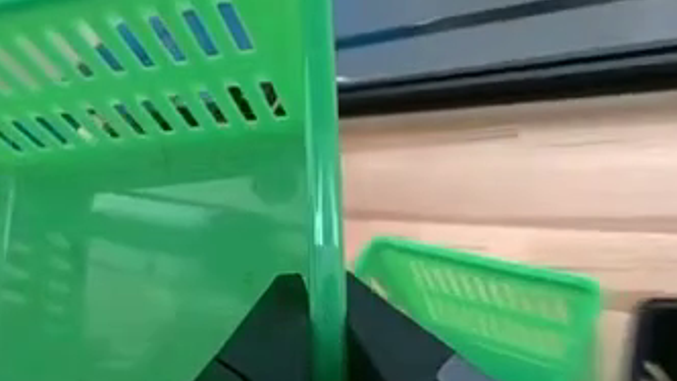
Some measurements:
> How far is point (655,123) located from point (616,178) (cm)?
Approx. 3.9 cm
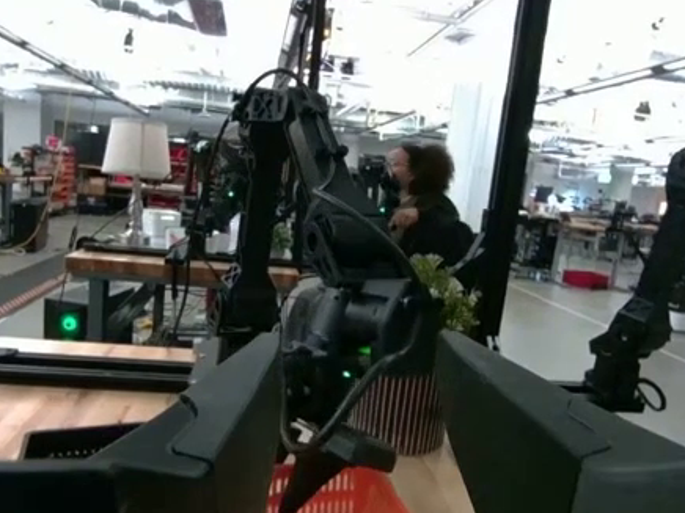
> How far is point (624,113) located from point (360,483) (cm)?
Approx. 541.7 cm
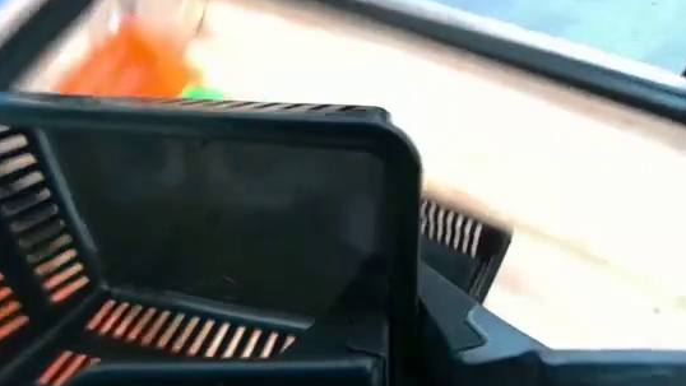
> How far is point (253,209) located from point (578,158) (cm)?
Approx. 28.8 cm
